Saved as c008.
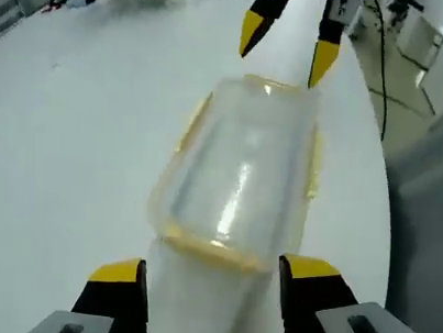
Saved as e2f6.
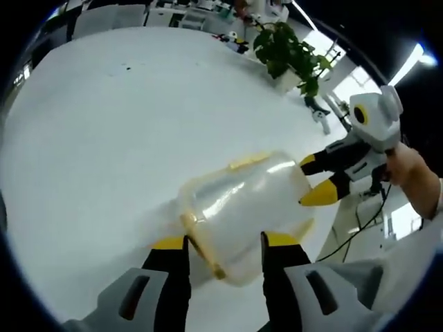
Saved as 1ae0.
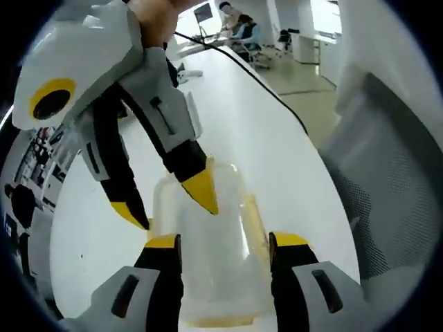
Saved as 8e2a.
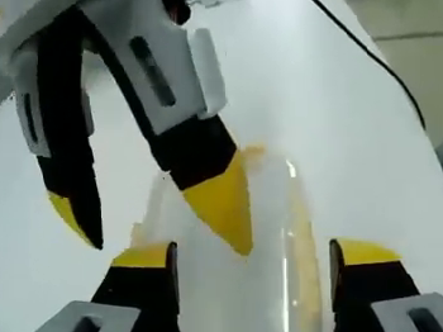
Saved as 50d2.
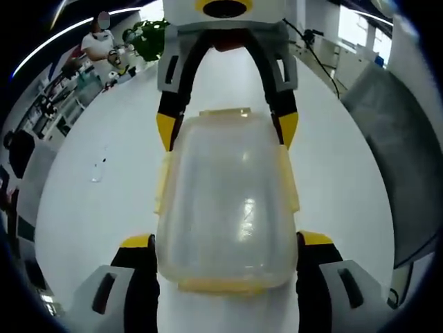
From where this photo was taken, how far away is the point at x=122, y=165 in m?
0.234 metres
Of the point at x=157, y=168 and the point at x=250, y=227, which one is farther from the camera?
the point at x=157, y=168
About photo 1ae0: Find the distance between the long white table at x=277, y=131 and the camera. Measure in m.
0.273 metres
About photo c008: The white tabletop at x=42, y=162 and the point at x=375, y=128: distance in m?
0.492 metres
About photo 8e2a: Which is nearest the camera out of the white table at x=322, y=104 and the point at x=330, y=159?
the point at x=330, y=159
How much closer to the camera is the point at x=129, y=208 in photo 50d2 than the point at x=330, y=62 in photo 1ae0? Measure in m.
1.385 metres
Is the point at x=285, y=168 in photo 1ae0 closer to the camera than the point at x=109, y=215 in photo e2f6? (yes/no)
no
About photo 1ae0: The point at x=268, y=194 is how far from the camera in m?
0.205 metres
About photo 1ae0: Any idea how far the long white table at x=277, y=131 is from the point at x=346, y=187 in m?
0.171 metres
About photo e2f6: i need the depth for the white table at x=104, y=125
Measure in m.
0.165 metres
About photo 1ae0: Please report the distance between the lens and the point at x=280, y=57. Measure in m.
2.997 metres
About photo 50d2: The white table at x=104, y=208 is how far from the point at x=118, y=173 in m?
0.074 metres
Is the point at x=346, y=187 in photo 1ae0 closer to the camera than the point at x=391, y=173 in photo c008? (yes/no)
yes
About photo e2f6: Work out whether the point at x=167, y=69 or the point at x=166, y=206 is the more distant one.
the point at x=167, y=69
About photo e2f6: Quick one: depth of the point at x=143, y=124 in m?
0.200 metres
